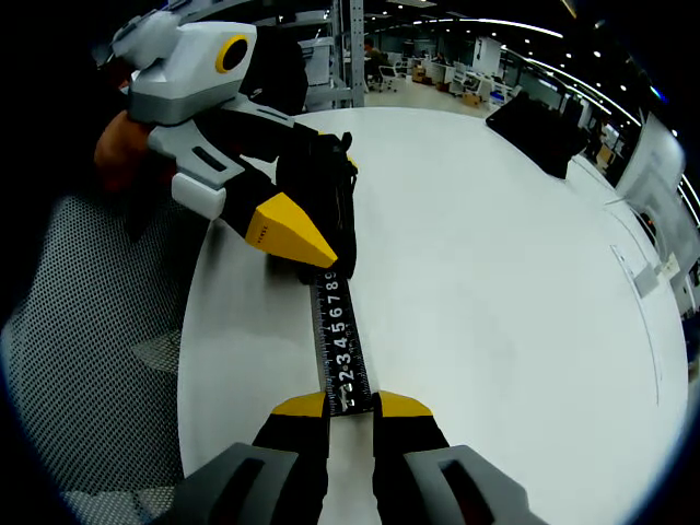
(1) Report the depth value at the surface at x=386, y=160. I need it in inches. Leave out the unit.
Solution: 10.3
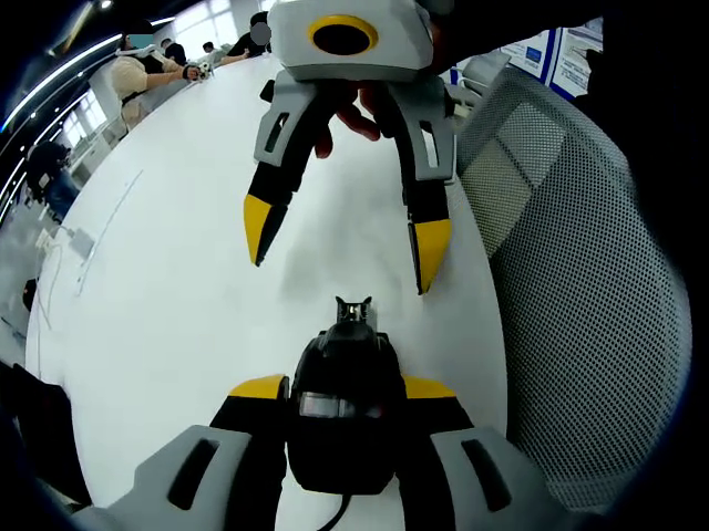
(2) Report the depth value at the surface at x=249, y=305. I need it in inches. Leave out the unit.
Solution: 7.2
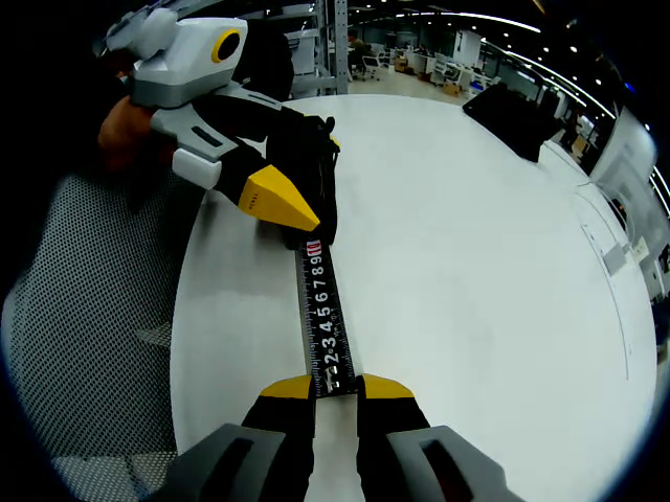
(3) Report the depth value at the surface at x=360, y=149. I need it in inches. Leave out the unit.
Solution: 9.8
